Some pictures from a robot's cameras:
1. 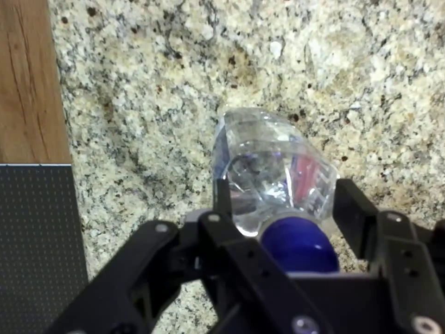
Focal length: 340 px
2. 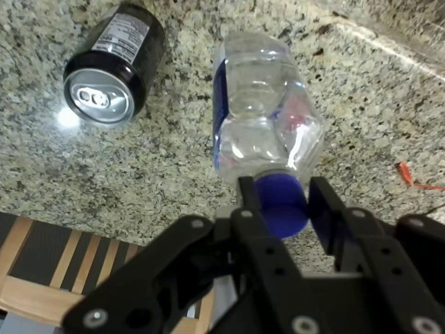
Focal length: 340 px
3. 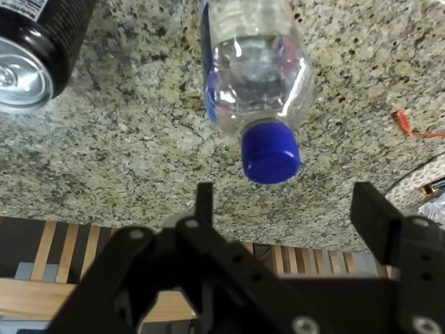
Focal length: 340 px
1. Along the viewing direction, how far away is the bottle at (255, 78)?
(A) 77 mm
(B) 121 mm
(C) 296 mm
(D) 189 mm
(D) 189 mm
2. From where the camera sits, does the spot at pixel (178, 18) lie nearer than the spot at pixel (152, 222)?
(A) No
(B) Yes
(B) Yes
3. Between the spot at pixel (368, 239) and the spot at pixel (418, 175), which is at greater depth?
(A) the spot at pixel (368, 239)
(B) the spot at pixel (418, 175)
(B) the spot at pixel (418, 175)
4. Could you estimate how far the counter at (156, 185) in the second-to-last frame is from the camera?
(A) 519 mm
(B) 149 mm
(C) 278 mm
(A) 519 mm
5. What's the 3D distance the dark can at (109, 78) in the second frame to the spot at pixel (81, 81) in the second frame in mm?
23 mm.
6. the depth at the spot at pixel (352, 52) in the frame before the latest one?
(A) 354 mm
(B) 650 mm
(A) 354 mm
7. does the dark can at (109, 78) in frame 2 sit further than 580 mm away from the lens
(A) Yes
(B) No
(B) No
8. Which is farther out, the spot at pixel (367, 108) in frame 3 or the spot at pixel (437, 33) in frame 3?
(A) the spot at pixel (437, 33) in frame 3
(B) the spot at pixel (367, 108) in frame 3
(B) the spot at pixel (367, 108) in frame 3
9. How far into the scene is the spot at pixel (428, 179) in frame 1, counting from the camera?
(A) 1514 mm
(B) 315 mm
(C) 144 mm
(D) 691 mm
(B) 315 mm
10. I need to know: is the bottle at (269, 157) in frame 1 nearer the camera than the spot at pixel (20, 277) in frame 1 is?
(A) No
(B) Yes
(B) Yes
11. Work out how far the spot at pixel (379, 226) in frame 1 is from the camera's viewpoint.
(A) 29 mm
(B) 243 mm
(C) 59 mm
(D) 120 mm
(D) 120 mm
